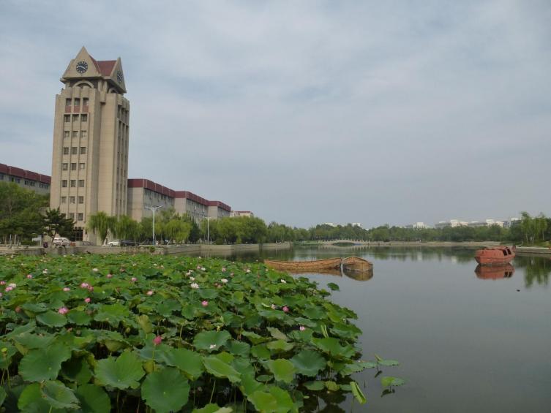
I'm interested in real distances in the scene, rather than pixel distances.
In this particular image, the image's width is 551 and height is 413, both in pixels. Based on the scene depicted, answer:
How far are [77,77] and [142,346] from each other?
172ft

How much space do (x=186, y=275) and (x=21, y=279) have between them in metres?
3.15

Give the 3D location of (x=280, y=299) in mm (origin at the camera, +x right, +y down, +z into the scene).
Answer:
(80, 1452, 6312)

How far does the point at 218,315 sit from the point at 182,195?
6371 centimetres

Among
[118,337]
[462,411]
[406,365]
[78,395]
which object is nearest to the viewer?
[78,395]

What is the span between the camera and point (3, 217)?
4575 centimetres

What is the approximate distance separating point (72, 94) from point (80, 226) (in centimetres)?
1550

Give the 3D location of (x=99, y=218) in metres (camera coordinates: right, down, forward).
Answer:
(-17.71, 1.26, 40.64)

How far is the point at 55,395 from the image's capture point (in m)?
2.24

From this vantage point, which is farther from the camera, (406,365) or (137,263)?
(137,263)

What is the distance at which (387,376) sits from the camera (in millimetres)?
5873

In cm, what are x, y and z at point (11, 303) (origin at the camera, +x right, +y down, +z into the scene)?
(-279, 103, 427)

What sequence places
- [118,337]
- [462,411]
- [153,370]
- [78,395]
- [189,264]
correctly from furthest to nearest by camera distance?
[189,264], [462,411], [118,337], [153,370], [78,395]

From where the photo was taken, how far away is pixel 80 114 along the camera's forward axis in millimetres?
47336

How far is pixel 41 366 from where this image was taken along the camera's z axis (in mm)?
2495

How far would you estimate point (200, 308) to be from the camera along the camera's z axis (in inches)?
203

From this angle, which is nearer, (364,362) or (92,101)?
(364,362)

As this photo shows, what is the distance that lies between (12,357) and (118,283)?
326cm

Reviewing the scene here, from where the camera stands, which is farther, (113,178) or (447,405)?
(113,178)

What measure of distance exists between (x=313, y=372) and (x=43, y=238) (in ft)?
163

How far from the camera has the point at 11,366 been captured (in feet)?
11.6

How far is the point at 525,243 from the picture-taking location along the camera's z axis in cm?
5425

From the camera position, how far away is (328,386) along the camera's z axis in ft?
14.4
